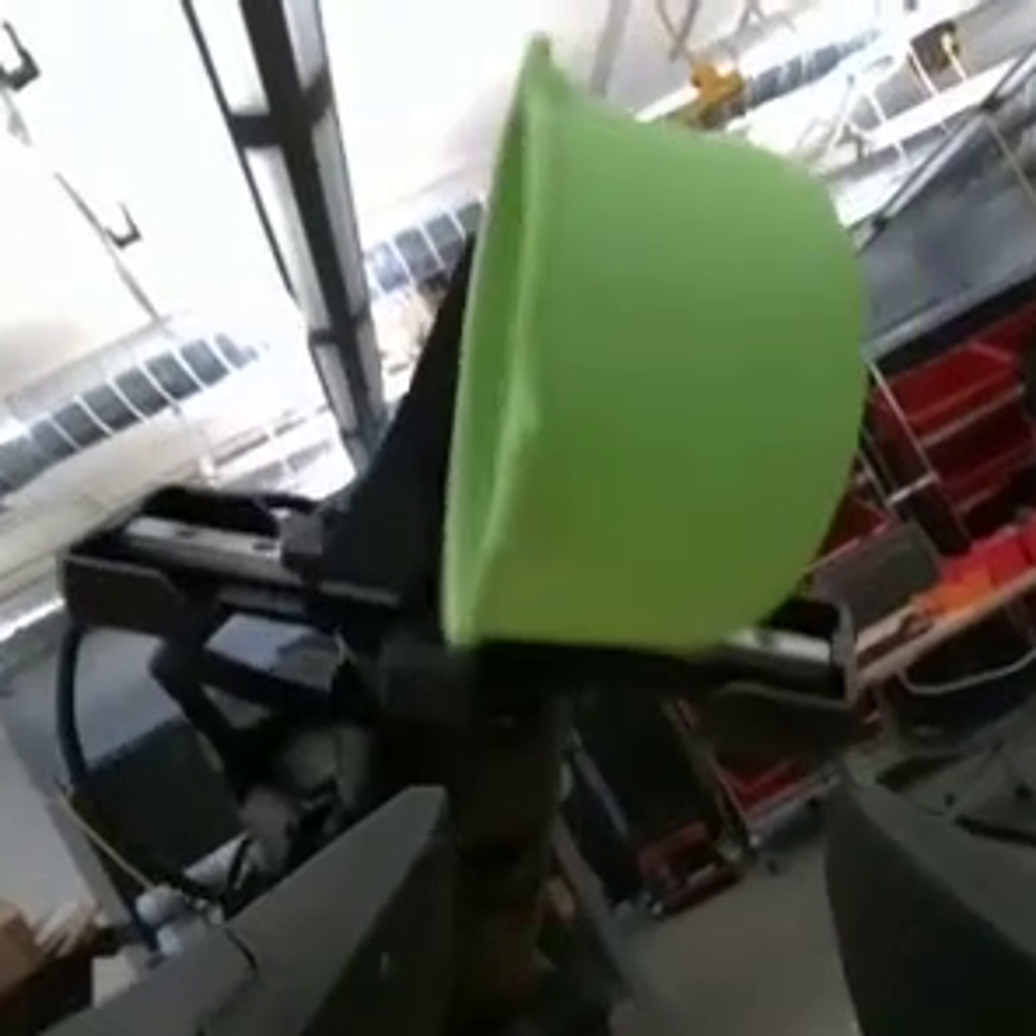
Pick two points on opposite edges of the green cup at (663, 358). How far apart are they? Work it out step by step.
True size: about 7.1 cm
Edges: (633, 647), (687, 131)
Size in pixels = sqrt((687 - 633)^2 + (647 - 131)^2) = 519 px
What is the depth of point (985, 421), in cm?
460.7
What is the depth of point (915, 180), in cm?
496.2
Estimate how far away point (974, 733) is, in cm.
372.7
